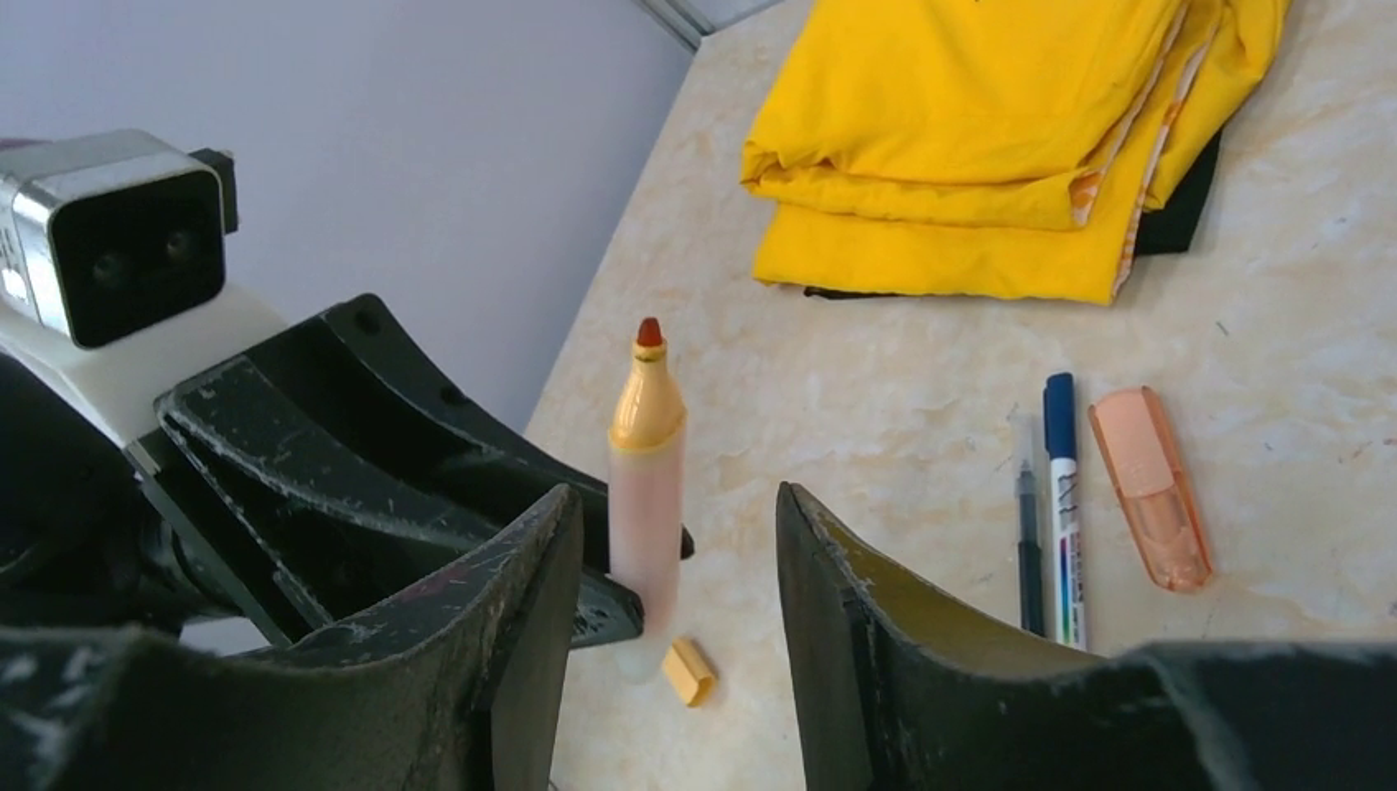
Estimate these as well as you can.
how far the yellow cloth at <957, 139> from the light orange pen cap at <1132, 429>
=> 19.1 centimeters
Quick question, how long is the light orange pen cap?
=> 8.4 centimeters
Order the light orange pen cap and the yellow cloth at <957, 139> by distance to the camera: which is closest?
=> the light orange pen cap
